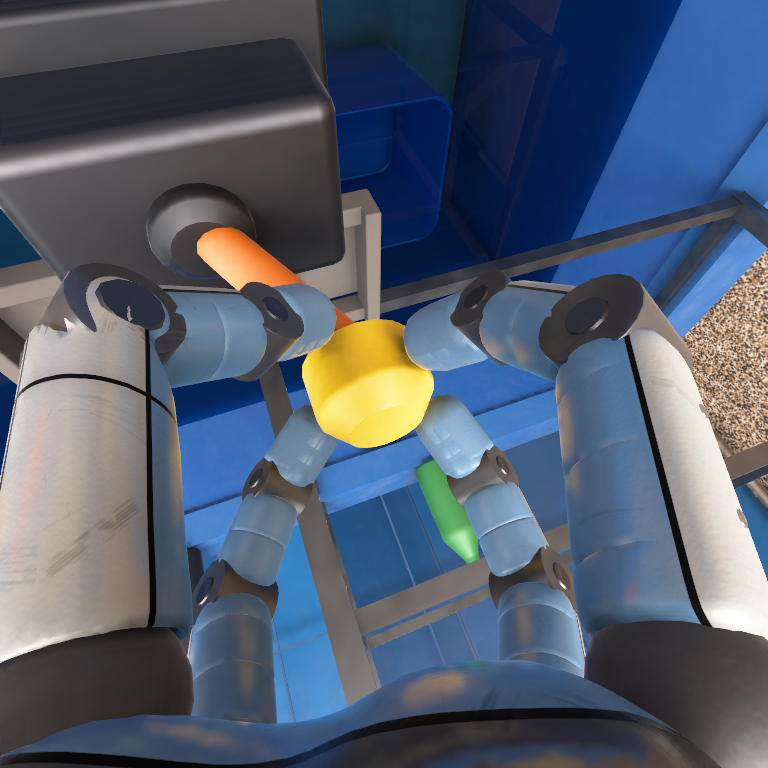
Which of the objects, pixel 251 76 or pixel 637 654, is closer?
pixel 637 654

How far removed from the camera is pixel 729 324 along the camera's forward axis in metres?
1.41

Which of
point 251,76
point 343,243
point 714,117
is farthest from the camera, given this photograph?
point 714,117

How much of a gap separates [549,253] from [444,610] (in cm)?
59.3

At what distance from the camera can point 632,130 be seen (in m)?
0.69

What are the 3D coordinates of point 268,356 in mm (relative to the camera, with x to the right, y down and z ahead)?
(-25, -6, 97)

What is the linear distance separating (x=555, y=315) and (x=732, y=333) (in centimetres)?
170.8

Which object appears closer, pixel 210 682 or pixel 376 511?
pixel 210 682

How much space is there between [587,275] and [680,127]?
295mm

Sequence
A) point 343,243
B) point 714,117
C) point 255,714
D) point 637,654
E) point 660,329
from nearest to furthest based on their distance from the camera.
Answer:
point 637,654, point 660,329, point 255,714, point 343,243, point 714,117

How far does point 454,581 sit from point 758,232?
0.55 meters

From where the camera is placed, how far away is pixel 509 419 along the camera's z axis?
0.93 metres

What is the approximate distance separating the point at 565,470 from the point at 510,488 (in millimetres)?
73

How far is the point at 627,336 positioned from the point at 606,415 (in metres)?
0.01

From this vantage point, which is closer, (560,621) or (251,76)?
(560,621)

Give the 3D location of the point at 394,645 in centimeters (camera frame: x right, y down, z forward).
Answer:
(2.9, 73.1, 125.4)

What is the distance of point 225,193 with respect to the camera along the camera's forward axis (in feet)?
0.55

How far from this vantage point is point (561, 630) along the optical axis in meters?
0.10

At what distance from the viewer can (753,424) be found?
1.43 m

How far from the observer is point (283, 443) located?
14.1cm

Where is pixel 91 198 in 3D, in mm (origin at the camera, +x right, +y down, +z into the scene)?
(-100, -64, 154)

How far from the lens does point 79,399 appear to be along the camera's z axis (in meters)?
0.05

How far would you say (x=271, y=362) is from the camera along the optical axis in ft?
0.33
